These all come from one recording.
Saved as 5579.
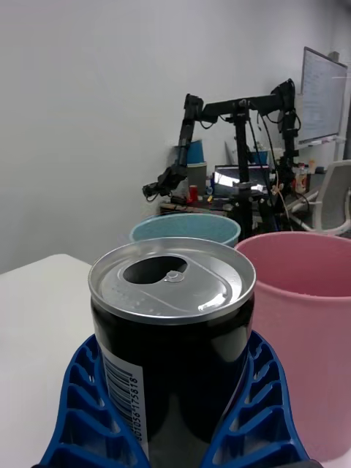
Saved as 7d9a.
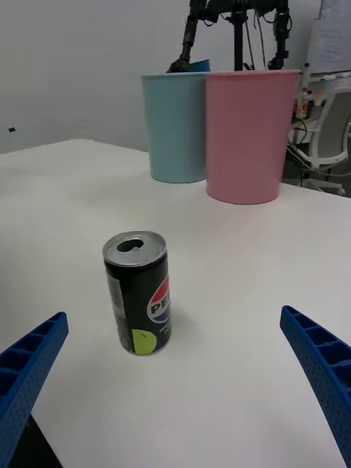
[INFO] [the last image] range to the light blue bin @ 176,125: 59 cm
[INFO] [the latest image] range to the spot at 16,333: 29 cm
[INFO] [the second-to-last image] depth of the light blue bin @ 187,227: 50 cm
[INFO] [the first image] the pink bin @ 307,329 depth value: 26 cm
